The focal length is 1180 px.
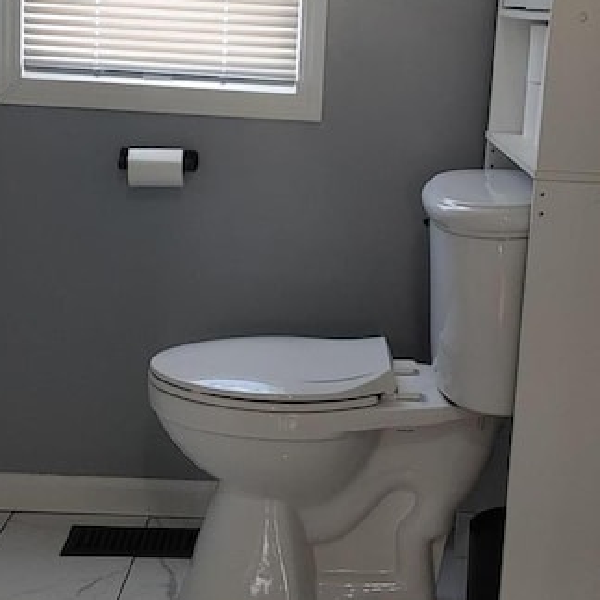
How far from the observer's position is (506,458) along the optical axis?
9.19ft

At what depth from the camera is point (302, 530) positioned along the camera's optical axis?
2.46 meters

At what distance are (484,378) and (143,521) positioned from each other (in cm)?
108

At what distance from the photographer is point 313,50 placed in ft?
8.67

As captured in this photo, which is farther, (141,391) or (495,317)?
(141,391)

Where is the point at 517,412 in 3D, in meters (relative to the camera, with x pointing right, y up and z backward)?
(0.38, -0.20, -2.05)

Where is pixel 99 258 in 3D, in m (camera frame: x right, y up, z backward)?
(-0.47, 0.10, -2.78)

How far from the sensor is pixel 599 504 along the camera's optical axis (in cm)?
210

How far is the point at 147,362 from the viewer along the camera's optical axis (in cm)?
283

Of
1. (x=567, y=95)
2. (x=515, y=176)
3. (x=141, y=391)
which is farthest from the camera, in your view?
(x=141, y=391)

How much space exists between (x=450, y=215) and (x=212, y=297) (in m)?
0.82

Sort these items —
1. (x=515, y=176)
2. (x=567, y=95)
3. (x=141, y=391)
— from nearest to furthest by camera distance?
1. (x=567, y=95)
2. (x=515, y=176)
3. (x=141, y=391)

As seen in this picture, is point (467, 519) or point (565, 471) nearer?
point (565, 471)

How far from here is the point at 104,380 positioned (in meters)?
2.85

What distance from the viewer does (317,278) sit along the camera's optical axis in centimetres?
276

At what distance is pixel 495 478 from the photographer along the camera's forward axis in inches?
111

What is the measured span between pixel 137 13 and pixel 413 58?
0.64 metres

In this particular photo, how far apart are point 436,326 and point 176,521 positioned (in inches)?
35.6

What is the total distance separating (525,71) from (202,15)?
0.74 metres

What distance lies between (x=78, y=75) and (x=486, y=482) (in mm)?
1349

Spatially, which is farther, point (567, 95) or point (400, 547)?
point (400, 547)

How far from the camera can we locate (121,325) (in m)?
2.81

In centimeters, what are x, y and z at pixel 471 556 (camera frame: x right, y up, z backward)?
(33, -49, -229)
